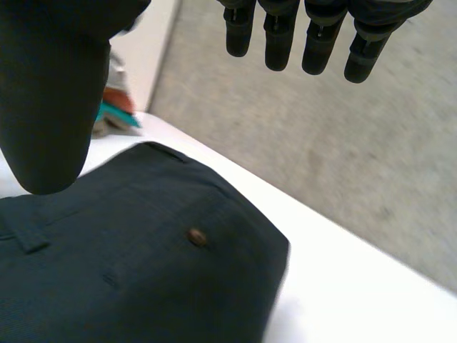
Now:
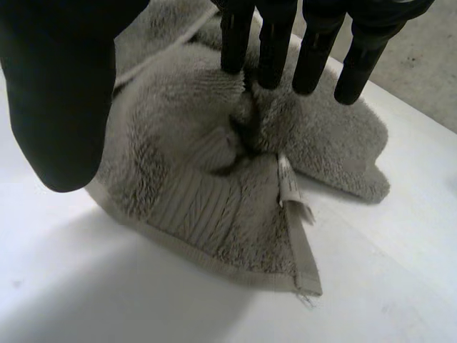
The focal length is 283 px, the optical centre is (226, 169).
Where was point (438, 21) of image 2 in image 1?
[401, 177]
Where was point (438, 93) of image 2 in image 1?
[422, 248]
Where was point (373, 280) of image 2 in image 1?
out of view
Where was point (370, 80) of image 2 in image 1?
[347, 229]
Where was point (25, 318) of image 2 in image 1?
out of view
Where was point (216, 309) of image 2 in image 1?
out of view
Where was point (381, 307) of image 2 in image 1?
out of view
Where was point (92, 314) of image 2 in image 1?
out of view
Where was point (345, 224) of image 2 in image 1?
out of view
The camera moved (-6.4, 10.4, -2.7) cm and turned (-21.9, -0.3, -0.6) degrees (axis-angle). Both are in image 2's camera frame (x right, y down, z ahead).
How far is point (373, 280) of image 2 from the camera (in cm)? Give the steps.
Match in image 1: out of view, so can't triangulate
Depth by eye: about 18.2 cm
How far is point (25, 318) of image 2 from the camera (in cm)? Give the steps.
Match in image 1: out of view, so can't triangulate
Depth by eye: about 11.1 cm
